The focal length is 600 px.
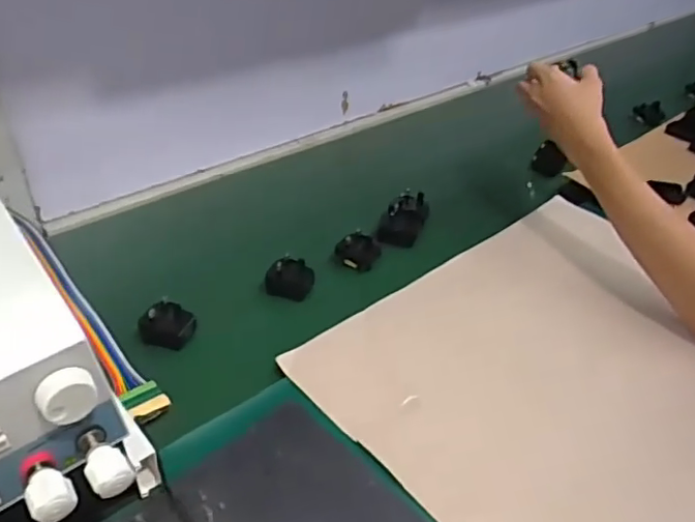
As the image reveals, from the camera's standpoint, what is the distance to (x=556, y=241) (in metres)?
0.80

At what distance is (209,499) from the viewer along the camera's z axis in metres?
0.47

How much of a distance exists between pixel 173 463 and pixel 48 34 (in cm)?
52.0

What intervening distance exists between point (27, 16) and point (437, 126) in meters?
0.61

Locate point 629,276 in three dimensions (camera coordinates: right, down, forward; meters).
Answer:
(0.317, 0.017, 0.678)

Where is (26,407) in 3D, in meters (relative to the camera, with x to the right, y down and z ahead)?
(-0.170, 0.077, 0.319)

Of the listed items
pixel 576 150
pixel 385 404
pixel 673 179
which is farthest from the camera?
pixel 673 179

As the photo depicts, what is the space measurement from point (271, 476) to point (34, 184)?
520 mm

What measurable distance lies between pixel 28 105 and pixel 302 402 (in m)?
0.50

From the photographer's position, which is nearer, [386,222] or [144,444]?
[144,444]

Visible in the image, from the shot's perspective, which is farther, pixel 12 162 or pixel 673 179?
pixel 673 179

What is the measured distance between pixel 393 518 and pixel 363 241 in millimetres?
353

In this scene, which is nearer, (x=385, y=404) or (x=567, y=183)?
(x=385, y=404)

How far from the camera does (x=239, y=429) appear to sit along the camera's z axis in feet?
1.69

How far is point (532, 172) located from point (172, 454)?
2.345 feet

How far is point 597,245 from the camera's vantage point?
0.73 m

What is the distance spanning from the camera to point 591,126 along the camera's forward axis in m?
0.67

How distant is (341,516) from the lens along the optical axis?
461 millimetres

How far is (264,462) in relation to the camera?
0.49 meters

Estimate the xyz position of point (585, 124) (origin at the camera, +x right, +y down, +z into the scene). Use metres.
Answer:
(0.267, -0.152, 0.675)

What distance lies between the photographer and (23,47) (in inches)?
27.12

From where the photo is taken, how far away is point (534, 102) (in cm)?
72.4

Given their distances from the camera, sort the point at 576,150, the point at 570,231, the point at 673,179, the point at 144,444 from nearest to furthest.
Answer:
1. the point at 144,444
2. the point at 576,150
3. the point at 570,231
4. the point at 673,179
